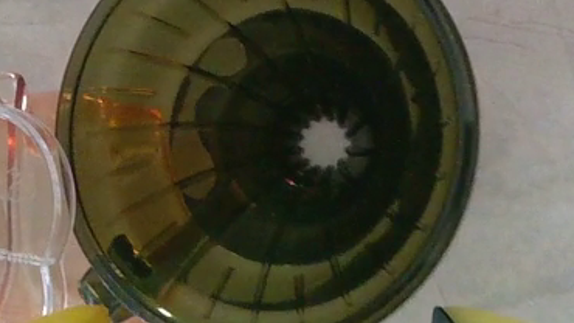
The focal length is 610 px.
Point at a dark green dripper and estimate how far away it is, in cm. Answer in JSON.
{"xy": [270, 137], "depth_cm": 21.5}
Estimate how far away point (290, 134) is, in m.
0.220
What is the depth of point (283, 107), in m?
0.212
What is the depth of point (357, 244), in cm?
15.8
